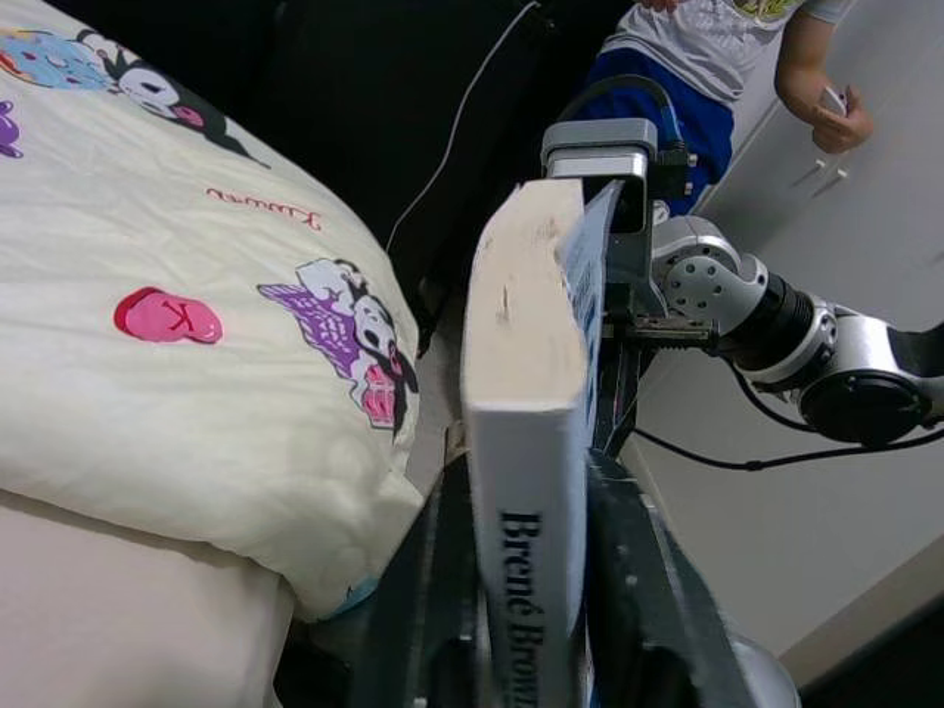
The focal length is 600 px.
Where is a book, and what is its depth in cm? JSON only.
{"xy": [536, 286], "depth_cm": 7.6}
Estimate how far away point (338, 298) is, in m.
0.593
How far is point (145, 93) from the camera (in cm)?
72.0
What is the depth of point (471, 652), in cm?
6.4
